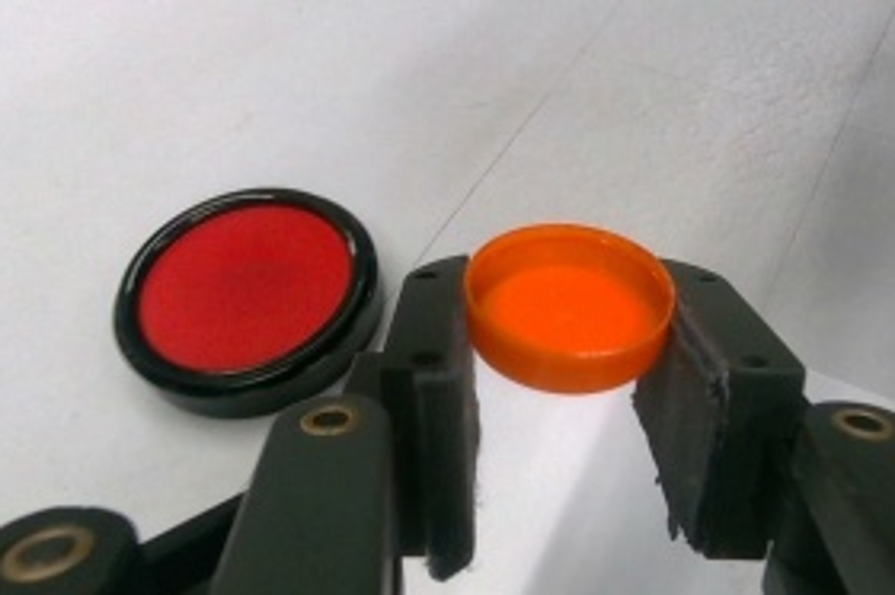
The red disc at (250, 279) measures 5.5 cm across.
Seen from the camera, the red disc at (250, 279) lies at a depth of 18.2 cm.
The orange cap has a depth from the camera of 7.8 cm.
